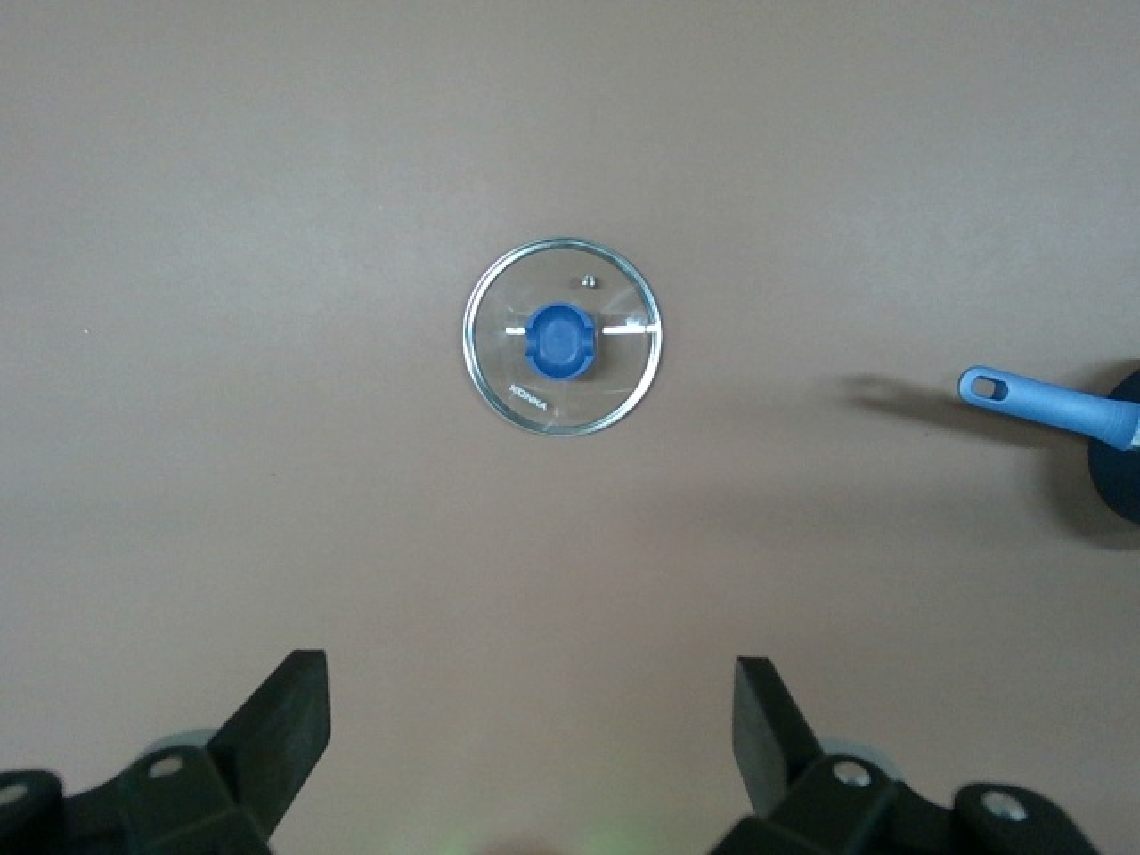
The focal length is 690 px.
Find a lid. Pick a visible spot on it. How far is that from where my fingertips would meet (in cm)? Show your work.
Where the fingertips would meet: at (532, 696), depth ≈ 16.4 cm
Lid: at (563, 319), depth ≈ 55.1 cm
Forward = object depth - fingertip depth = 55.1 - 16.4 = 38.7 cm
Right of the fingertips ≈ 0.1 cm
Down from the fingertips ≈ -15.4 cm
Total distance = sqrt(forward^2 + right^2 + down^2) = sqrt(38.7^2 + 0.1^2 + (-15.4)^2) = 41.7 cm
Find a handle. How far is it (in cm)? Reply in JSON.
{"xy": [1107, 419], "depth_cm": 52.7}
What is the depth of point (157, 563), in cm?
64.6
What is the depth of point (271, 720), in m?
0.122
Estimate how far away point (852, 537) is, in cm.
63.4
